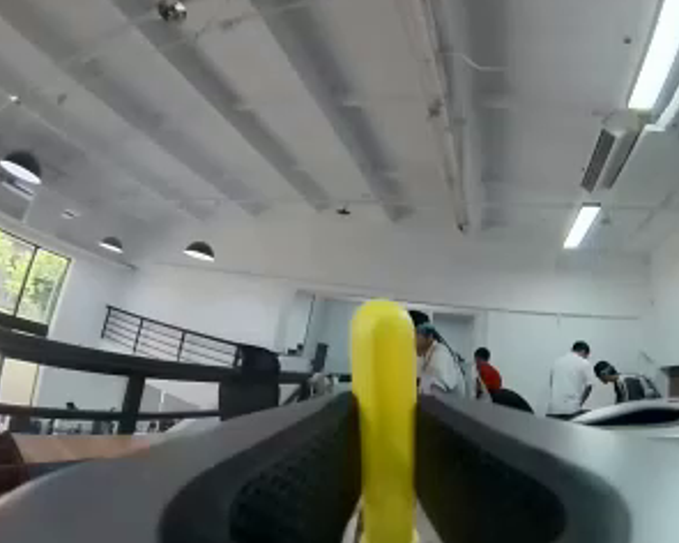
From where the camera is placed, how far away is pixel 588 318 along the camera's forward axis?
14.630ft

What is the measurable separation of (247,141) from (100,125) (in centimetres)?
257.1

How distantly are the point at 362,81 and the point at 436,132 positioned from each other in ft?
3.001

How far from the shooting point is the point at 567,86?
7.520 feet

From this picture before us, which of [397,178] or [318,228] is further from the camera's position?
[318,228]

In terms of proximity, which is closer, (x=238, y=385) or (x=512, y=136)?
(x=238, y=385)

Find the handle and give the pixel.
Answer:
(385, 417)

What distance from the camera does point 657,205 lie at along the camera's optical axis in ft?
10.268

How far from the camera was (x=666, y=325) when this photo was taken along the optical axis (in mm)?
3659

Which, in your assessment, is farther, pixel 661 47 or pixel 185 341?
pixel 185 341

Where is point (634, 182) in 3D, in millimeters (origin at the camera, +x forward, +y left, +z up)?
(2963, -3237, 900)

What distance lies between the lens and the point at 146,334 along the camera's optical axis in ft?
23.068

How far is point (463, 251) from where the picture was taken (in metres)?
5.412

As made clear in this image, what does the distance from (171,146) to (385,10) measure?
402.7 centimetres

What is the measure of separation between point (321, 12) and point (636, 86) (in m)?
2.450

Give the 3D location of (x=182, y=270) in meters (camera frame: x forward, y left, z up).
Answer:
(7.153, 3.311, -0.023)

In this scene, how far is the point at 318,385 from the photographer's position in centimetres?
223.5

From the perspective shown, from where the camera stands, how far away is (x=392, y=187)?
5.081 metres
